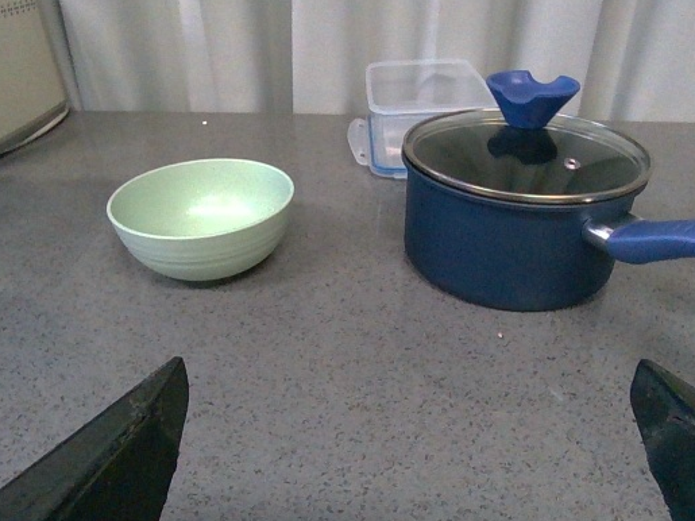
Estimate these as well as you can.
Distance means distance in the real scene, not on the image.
Question: Quick check: how far is pixel [629, 307] from pixel [165, 267]?
Answer: 320 mm

Question: Judge whether pixel [80, 45] lies more than 300 mm away from the camera. (yes/no)
Answer: yes

Question: Does pixel [89, 92] fall at a range of less than 2000 mm from the camera? (yes/no)
Answer: yes

